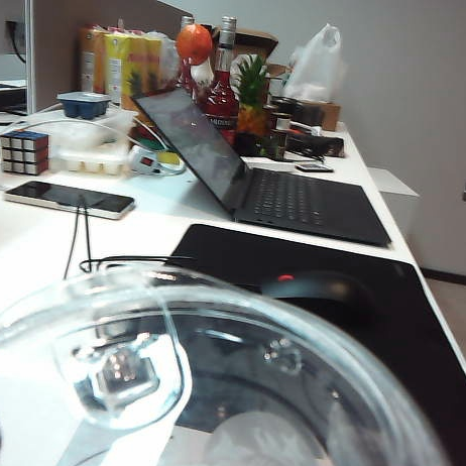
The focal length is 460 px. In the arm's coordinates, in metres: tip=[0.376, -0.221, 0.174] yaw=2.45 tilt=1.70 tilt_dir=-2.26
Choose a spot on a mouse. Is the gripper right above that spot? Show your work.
Mouse: at (319, 295)
Where the gripper would land: below the image
Offset right in the image ~ 0.118 m
Offset up in the image ~ 0.301 m
Image right, in the arm's axes = (cos(yaw), sin(yaw)) = (cos(2.45), sin(2.45)) = (-0.770, 0.638)
Image up, in the arm's axes = (-sin(yaw), cos(yaw)) = (-0.638, -0.770)
Move = offset right * image right + offset up * image up = 0.118 * (-0.770, 0.638) + 0.301 * (-0.638, -0.770) = (-0.283, -0.156) m
Goal = tip + move = (0.376, -0.221) + (-0.283, -0.156) = (0.093, -0.377) m
Distance to move = sqrt((-0.283)**2 + (-0.156)**2) = 0.323 m
Lined up (within 0.02 m)? 0.323 >= 0.02, so no
